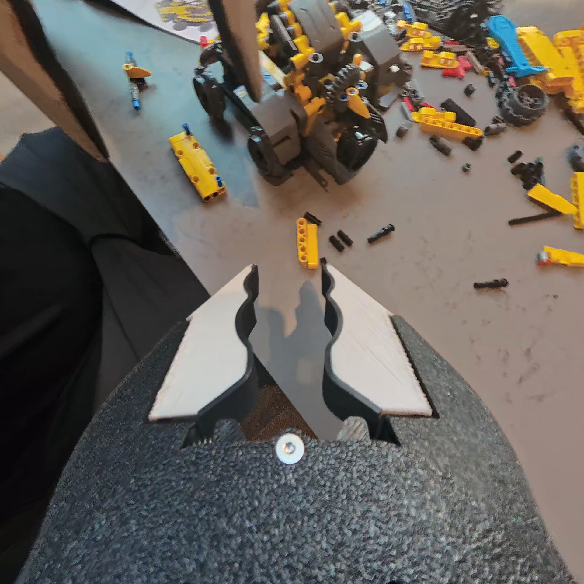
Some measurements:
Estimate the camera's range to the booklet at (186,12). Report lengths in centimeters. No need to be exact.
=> I'd say 27 centimeters.
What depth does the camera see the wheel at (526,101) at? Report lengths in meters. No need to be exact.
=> Depth: 0.24 meters.
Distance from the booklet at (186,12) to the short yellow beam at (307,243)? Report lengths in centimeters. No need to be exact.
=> Best guess: 30 centimeters.
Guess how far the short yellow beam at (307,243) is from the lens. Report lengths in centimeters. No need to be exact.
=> The short yellow beam at (307,243) sits about 21 centimeters away.
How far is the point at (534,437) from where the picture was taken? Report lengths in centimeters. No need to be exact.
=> 18 centimeters from the camera.
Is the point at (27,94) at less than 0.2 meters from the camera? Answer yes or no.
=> Yes.
